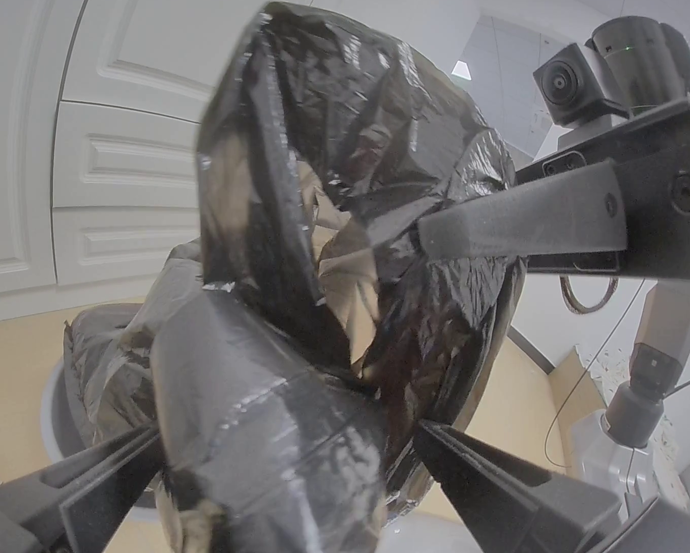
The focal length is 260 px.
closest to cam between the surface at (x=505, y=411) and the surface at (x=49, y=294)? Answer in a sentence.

Looking at the surface at (x=505, y=411) and the surface at (x=49, y=294), the camera sits closer to the surface at (x=49, y=294).

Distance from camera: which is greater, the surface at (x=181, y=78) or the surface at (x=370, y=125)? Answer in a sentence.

Comparing the surface at (x=370, y=125) and the surface at (x=181, y=78), the more distant object is the surface at (x=181, y=78).

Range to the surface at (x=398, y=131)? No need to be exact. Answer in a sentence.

Relative to the camera, the surface at (x=398, y=131) sits at a depth of 7cm.

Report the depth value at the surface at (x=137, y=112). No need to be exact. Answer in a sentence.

Looking through the camera, the surface at (x=137, y=112) is about 32cm away.

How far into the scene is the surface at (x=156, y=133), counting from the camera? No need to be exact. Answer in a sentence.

From the viewpoint of this photo, the surface at (x=156, y=133) is 37cm away.

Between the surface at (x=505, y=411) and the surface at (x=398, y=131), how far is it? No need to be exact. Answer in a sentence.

The actual distance between the surface at (x=398, y=131) and the surface at (x=505, y=411) is close to 136cm.

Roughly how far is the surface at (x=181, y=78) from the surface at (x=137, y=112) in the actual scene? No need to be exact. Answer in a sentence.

A string stretched from the surface at (x=181, y=78) to the surface at (x=137, y=112) would measure 10cm.

